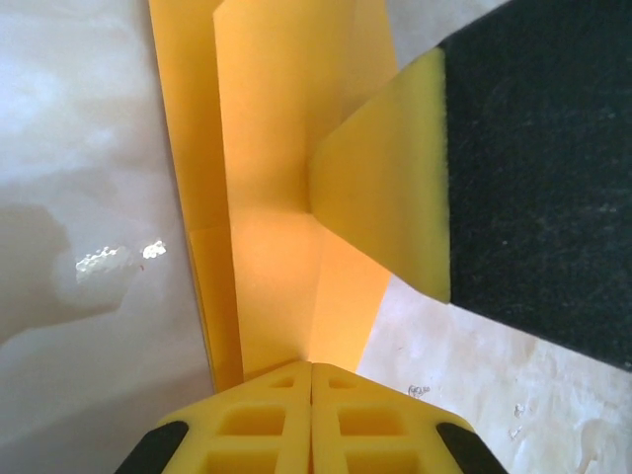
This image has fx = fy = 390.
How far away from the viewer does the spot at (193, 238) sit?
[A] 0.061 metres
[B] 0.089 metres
B
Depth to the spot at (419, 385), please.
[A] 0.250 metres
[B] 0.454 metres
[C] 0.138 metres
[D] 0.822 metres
C
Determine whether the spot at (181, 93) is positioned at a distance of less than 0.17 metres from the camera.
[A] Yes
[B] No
A
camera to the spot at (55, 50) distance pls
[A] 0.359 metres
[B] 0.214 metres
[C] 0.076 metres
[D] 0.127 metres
C
